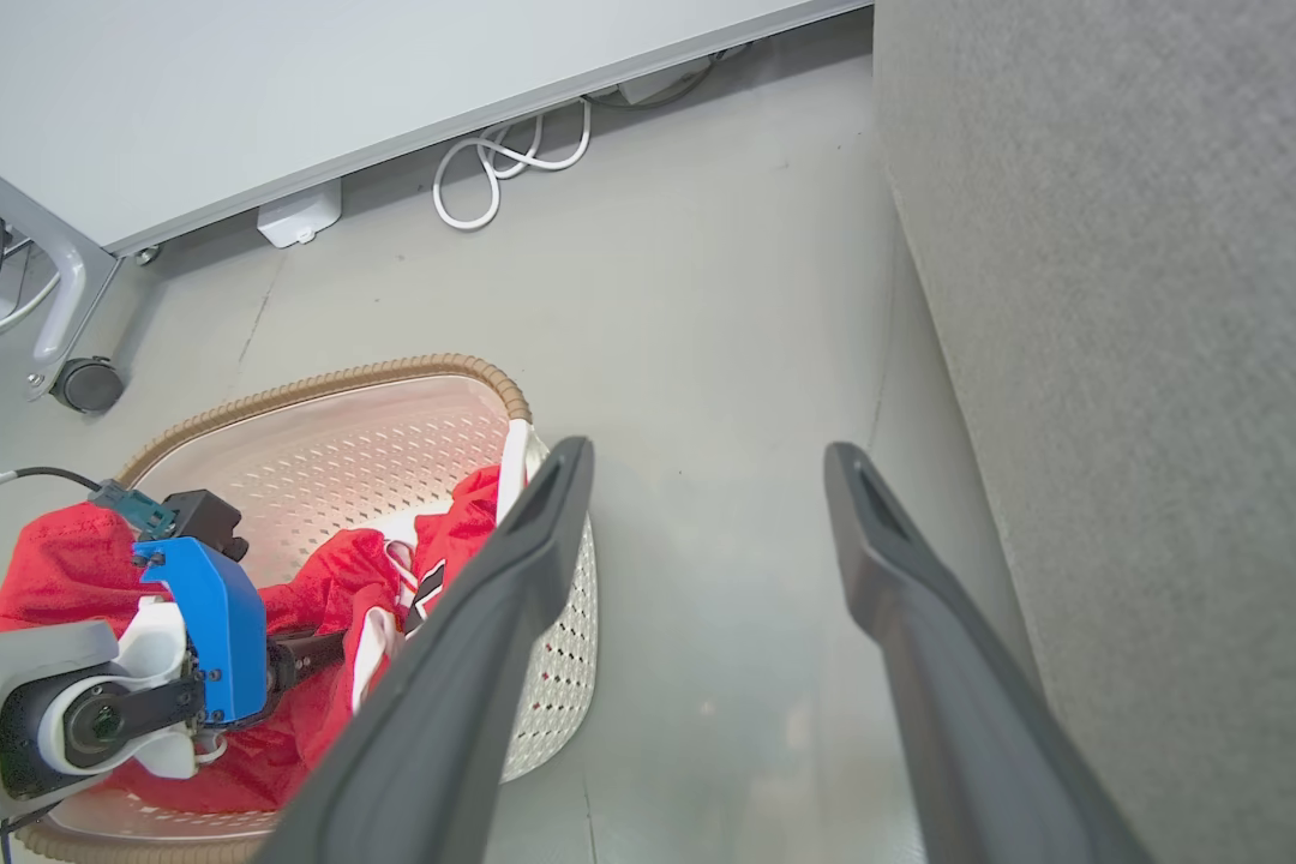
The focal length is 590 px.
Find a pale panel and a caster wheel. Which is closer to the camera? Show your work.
Pale panel: at (310, 73), depth ≈ 54.0 cm
Caster wheel: at (88, 384), depth ≈ 61.3 cm
Comparison: 54.0 < 61.3
Answer: pale panel
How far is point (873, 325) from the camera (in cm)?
46.0
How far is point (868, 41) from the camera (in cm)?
62.8
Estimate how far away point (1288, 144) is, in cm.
9.4
